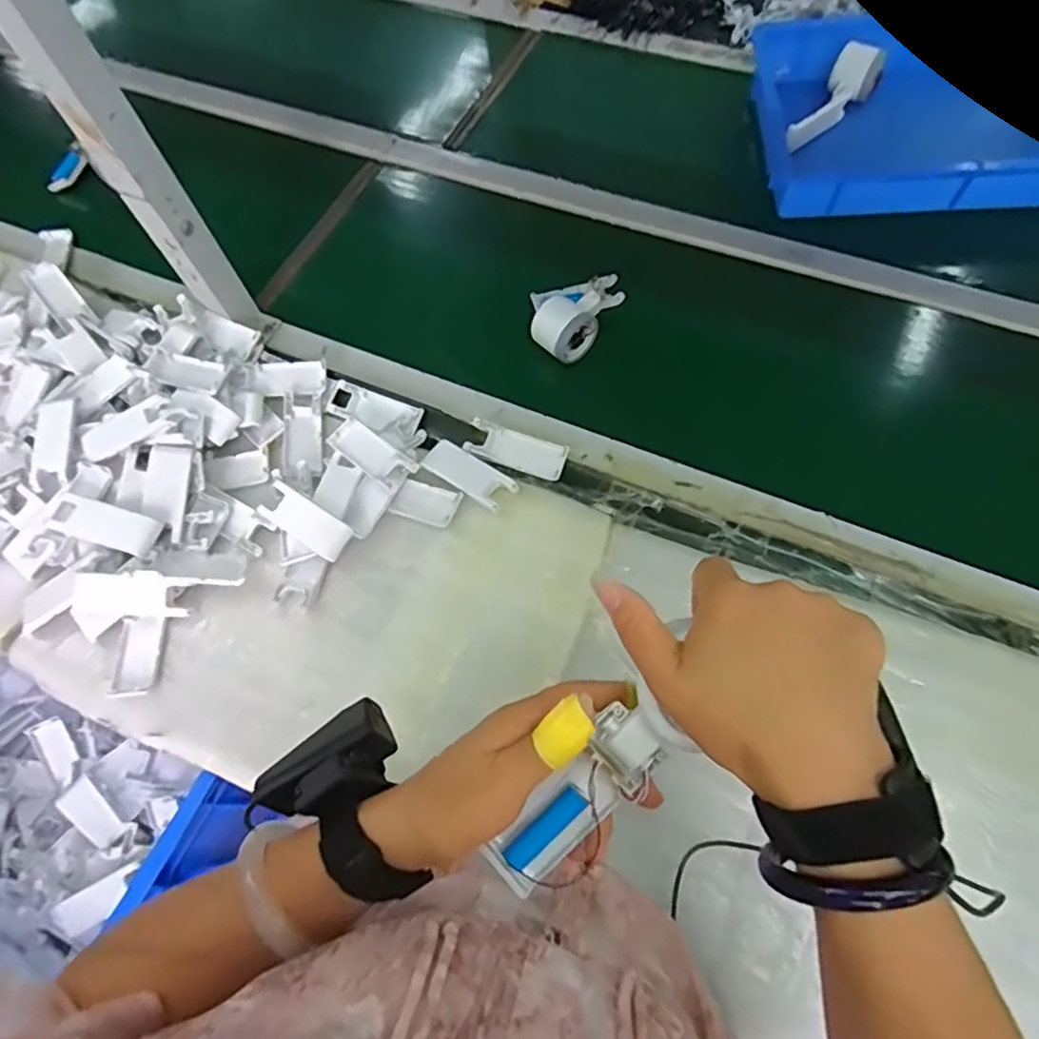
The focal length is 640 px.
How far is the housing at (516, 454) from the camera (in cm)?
66.9
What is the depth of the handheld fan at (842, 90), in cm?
82.1
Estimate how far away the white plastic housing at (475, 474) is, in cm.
64.8
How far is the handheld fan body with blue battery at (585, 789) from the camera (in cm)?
32.6
